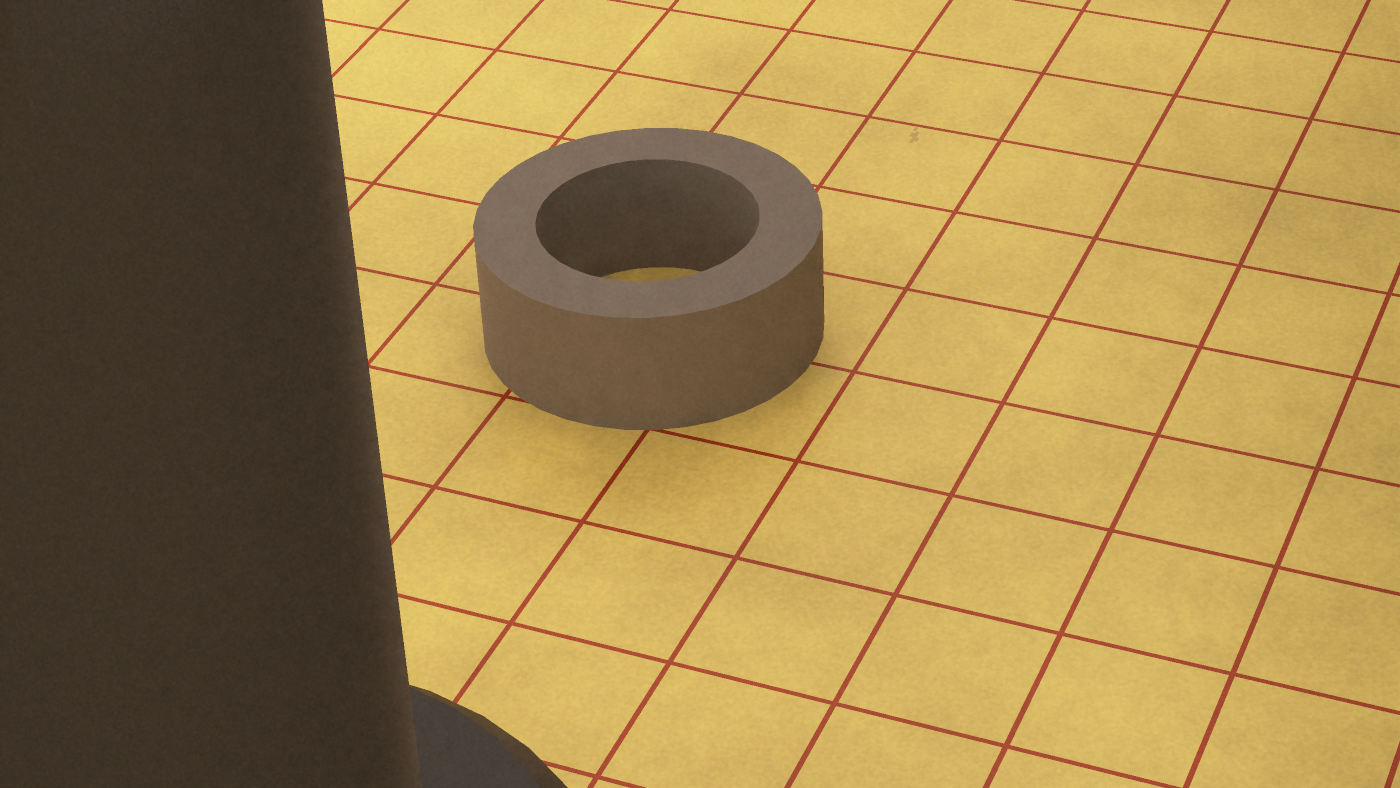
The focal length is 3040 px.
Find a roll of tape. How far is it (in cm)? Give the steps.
Pixel: (659, 327)
Edge pixels: (478, 282), (823, 275)
Span in the image = sqrt((823 - 478)^2 + (282 - 275)^2) = 345 px
Physical span ≈ 4.8 cm
Distance = focal length * physical span / span in the image = 3040 * 4.8 / 345 = 42.3 cm
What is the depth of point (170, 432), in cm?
24.0
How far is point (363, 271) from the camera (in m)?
0.458
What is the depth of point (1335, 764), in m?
0.363
